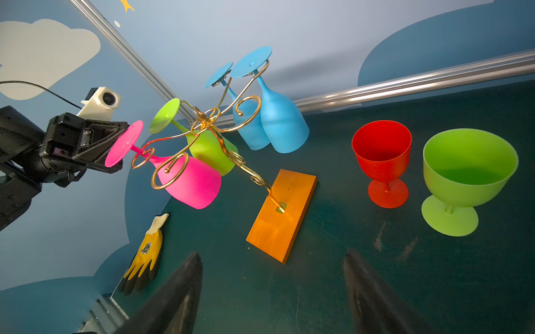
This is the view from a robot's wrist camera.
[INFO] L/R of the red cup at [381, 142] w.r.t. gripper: right
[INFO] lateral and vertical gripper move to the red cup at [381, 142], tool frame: 20.8 centimeters right, 4.5 centimeters down
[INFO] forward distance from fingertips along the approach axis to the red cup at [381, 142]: 26.2 centimeters
